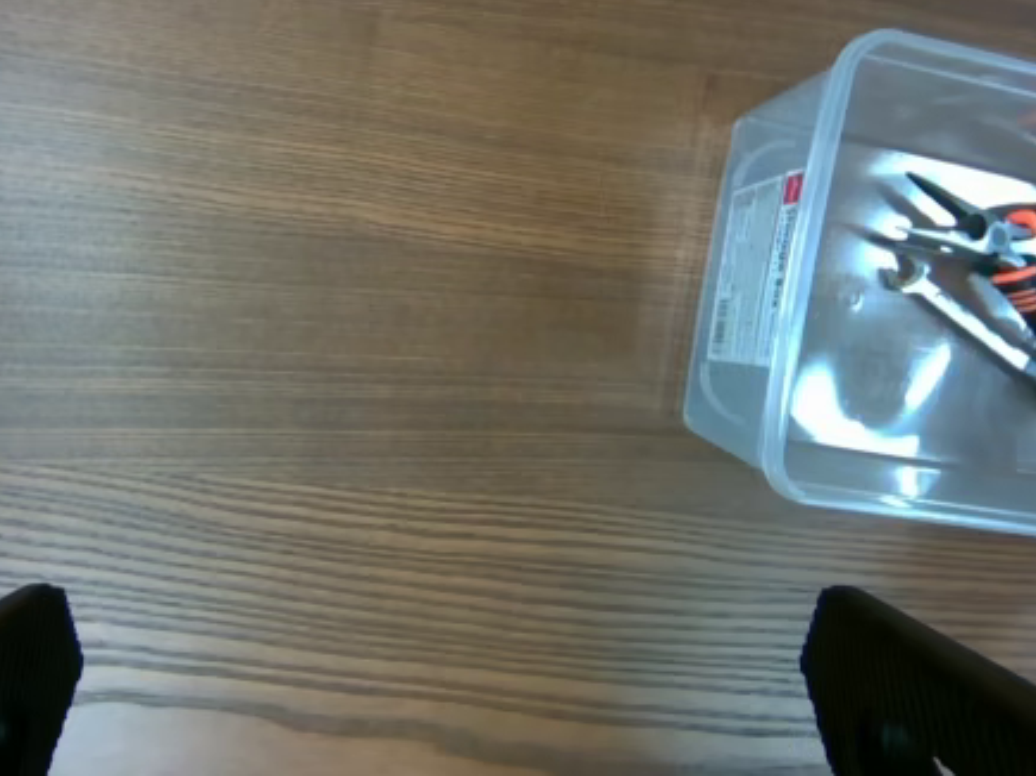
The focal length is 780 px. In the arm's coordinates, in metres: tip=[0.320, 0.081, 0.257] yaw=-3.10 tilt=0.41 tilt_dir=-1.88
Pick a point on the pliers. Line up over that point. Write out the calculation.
Pliers: at (1030, 277)
Spot straight below the gripper: (359, 381)
Error right in the picture ≈ 0.349 m
Error up in the picture ≈ 0.054 m
Picture right, in the arm's axes = (cos(yaw), sin(yaw)) = (cos(-3.10), sin(-3.10)) = (-0.999, -0.042)
Picture up, in the arm's axes = (-sin(yaw), cos(yaw)) = (0.042, -0.999)
Move = error right · picture right + error up · picture up = 0.349 · (-0.999, -0.042) + 0.054 · (0.042, -0.999) = (-0.346, -0.069) m
Goal = tip + move = (0.320, 0.081) + (-0.346, -0.069) = (-0.026, 0.012) m
Distance to move = √((-0.346)² + (-0.069)²) = 0.353 m
Lined up to begin with (within 0.02 m)? 0.353 ≥ 0.02, so no
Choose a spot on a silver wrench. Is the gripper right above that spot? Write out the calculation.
Silver wrench: at (903, 277)
Spot straight below the gripper: (359, 381)
Error right in the picture ≈ 0.286 m
Error up in the picture ≈ 0.053 m
Picture right, in the arm's axes = (cos(yaw), sin(yaw)) = (cos(-3.10), sin(-3.10)) = (-0.999, -0.042)
Picture up, in the arm's axes = (-sin(yaw), cos(yaw)) = (0.042, -0.999)
Move = error right · picture right + error up · picture up = 0.286 · (-0.999, -0.042) + 0.053 · (0.042, -0.999) = (-0.283, -0.065) m
Goal = tip + move = (0.320, 0.081) + (-0.283, -0.065) = (0.037, 0.016) m
Distance to move = √((-0.283)² + (-0.065)²) = 0.290 m
Lined up (within 0.02 m)? 0.290 ≥ 0.02, so no
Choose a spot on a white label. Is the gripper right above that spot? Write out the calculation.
White label: at (765, 203)
Spot straight below the gripper: (359, 381)
Error right in the picture ≈ 0.176 m
Error up in the picture ≈ 0.083 m
Picture right, in the arm's axes = (cos(yaw), sin(yaw)) = (cos(-3.10), sin(-3.10)) = (-0.999, -0.042)
Picture up, in the arm's axes = (-sin(yaw), cos(yaw)) = (0.042, -0.999)
Move = error right · picture right + error up · picture up = 0.176 · (-0.999, -0.042) + 0.083 · (0.042, -0.999) = (-0.172, -0.090) m
Goal = tip + move = (0.320, 0.081) + (-0.172, -0.090) = (0.148, -0.009) m
Distance to move = √((-0.172)² + (-0.090)²) = 0.194 m
Lined up (within 0.02 m)? 0.194 ≥ 0.02, so no
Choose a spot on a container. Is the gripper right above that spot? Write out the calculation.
Container: at (844, 393)
Spot straight below the gripper: (359, 381)
Error right in the picture ≈ 0.255 m
Error up in the picture ≈ -0.009 m
Picture right, in the arm's axes = (cos(yaw), sin(yaw)) = (cos(-3.10), sin(-3.10)) = (-0.999, -0.042)
Picture up, in the arm's axes = (-sin(yaw), cos(yaw)) = (0.042, -0.999)
Move = error right · picture right + error up · picture up = 0.255 · (-0.999, -0.042) + (-0.009) · (0.042, -0.999) = (-0.255, -0.002) m
Goal = tip + move = (0.320, 0.081) + (-0.255, -0.002) = (0.065, 0.079) m
Distance to move = √((-0.255)² + (-0.002)²) = 0.255 m
Lined up (within 0.02 m)? 0.255 ≥ 0.02, so no
